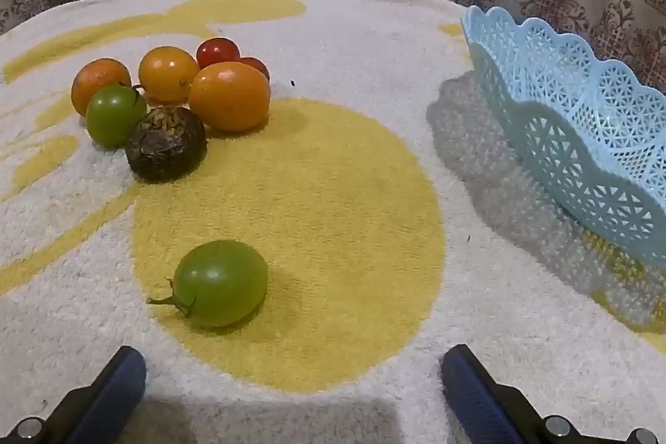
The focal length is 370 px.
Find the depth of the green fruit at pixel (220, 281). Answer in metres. Roughly 0.103 metres.
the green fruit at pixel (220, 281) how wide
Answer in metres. I'd say 0.026 metres.
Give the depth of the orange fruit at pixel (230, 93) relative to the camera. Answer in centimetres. 16.1 centimetres from the camera.
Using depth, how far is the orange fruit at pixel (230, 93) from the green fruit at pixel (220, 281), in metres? About 0.101 metres, straight-line.
